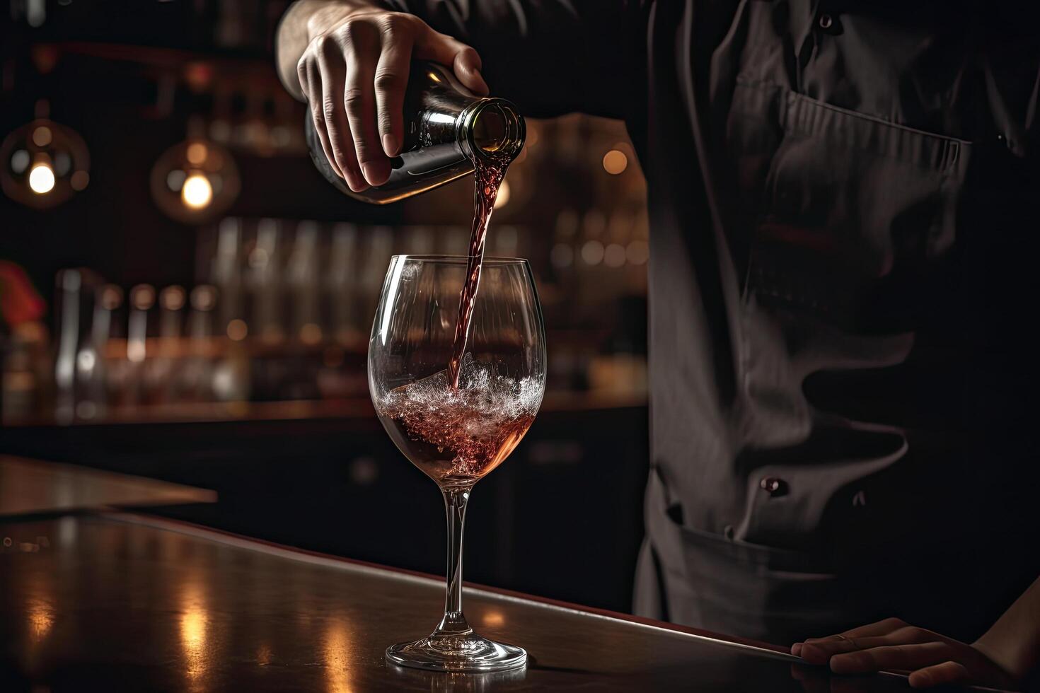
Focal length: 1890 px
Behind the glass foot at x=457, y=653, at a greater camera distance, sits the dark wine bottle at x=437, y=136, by 16cm.
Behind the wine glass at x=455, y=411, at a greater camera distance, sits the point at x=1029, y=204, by 27cm.
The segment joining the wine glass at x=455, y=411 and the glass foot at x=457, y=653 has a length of 12cm.
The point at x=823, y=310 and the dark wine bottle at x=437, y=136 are 33cm apart.
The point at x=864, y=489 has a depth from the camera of 125cm.
